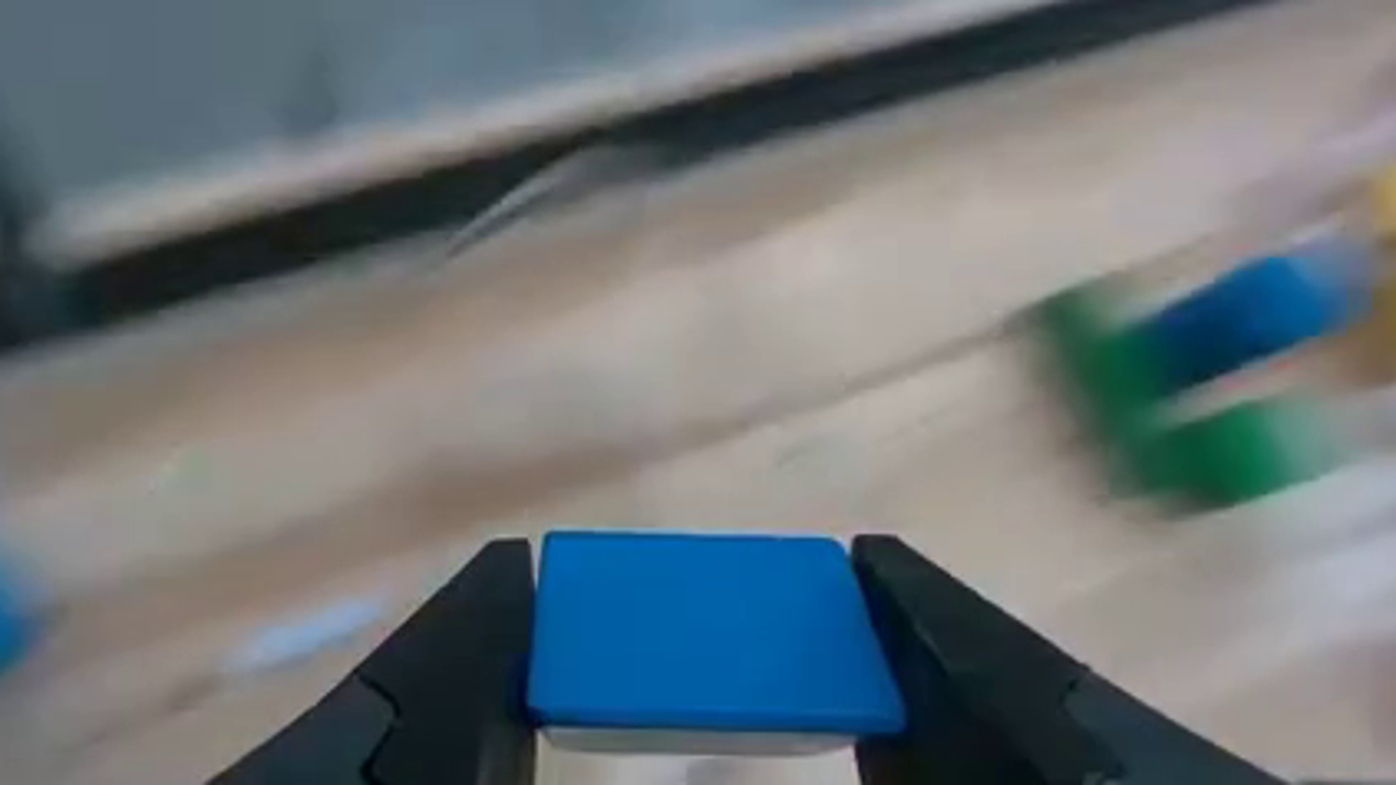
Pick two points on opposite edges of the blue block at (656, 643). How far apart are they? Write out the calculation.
Physical size ≈ 2.8 cm
Edge pixels: (532, 643), (879, 643)
Apparent size = 879 − 532 = 347 px
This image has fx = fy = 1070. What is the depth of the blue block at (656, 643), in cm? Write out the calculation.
Distance = focal length × physical size / apparent size = 1070 × 2.8 / 347 = 8.6 cm
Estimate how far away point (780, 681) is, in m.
0.085
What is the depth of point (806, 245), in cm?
36.4
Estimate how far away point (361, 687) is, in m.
0.073
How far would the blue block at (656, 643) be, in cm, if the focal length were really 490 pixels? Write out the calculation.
Distance = focal length × physical size / apparent size = 490 × 2.8 / 347 = 4.0 cm
